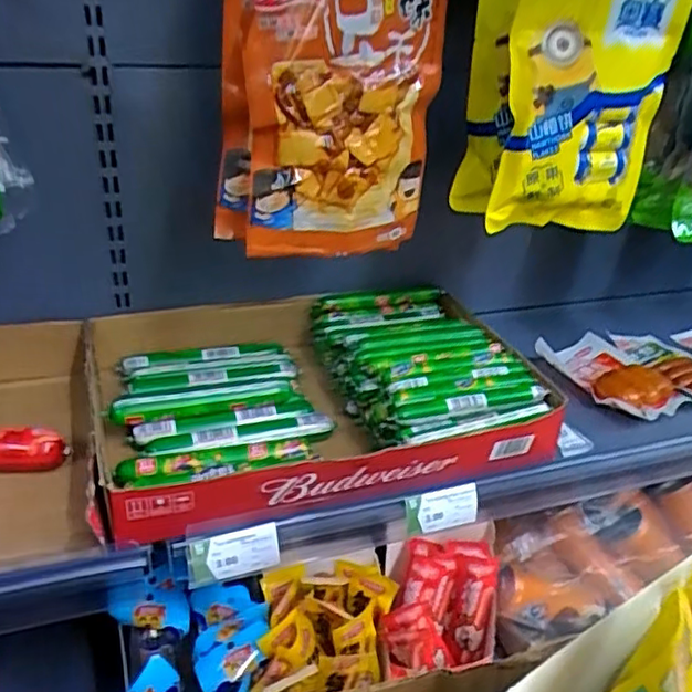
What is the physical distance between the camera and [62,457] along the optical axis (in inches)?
24.27

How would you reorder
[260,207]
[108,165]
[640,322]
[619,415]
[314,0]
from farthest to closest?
[640,322], [619,415], [108,165], [260,207], [314,0]

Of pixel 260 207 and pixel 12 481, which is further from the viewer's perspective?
pixel 12 481

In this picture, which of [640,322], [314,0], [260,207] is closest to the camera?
[314,0]

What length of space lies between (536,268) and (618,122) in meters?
0.32

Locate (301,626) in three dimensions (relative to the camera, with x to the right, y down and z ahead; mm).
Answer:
(-41, 258, 642)

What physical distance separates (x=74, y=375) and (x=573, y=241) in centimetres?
62.1

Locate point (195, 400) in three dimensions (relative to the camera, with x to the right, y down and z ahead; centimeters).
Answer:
(-14.7, 5.3, 68.0)

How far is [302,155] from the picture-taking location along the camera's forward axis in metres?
0.51

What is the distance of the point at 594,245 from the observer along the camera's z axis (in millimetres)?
906

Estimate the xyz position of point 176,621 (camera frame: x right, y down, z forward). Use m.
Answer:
(-0.159, 0.258, 0.652)

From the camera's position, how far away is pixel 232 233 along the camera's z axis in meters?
0.58

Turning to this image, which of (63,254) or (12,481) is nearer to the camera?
(12,481)

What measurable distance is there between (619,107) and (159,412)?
487 millimetres

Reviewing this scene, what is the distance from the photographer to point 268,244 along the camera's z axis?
54.0 centimetres

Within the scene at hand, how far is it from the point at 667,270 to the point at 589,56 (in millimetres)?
514

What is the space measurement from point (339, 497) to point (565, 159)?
1.140 ft

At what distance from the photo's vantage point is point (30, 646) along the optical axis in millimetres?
737

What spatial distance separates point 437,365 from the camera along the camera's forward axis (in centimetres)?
68.5

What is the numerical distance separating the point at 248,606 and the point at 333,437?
6.96 inches

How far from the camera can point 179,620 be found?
25.70 inches

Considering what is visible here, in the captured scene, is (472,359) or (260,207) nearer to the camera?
(260,207)

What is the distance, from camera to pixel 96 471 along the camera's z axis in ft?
1.74
